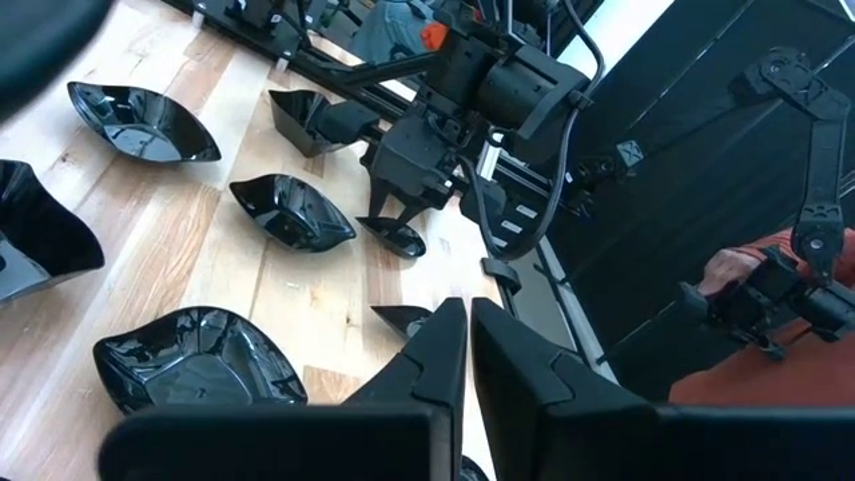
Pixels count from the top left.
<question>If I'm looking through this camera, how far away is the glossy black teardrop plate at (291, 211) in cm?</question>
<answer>Close to 36.6 centimeters.</answer>
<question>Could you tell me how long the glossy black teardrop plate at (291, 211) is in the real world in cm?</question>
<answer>Looks like 9.1 centimeters.</answer>
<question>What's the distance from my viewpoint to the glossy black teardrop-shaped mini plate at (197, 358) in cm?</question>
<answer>Approximately 24.5 centimeters.</answer>
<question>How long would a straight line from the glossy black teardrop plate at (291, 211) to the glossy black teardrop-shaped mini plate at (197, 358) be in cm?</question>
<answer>Estimated: 15.3 centimeters.</answer>
